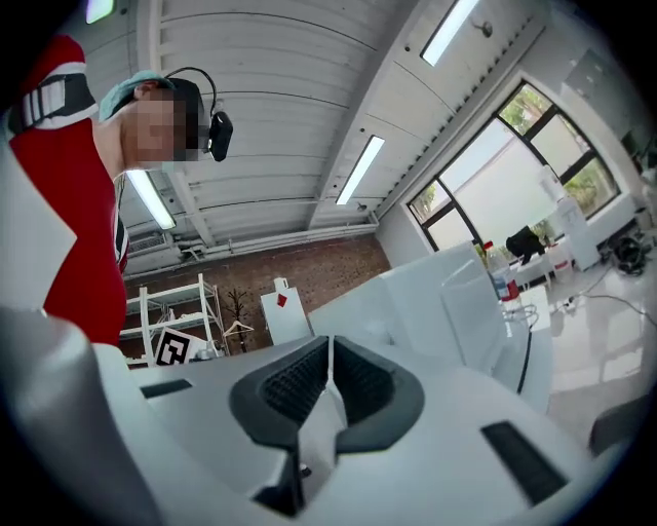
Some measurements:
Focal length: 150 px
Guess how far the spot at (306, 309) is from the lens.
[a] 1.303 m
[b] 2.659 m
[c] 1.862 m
[b] 2.659 m
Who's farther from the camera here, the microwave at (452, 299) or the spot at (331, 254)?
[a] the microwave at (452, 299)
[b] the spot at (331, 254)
[b] the spot at (331, 254)
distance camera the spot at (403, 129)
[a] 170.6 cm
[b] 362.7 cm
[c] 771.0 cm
[a] 170.6 cm
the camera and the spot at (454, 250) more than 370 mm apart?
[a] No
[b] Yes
[a] No
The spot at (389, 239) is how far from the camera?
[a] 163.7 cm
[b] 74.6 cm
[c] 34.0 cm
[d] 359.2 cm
[d] 359.2 cm
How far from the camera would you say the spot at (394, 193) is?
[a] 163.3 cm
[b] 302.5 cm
[b] 302.5 cm
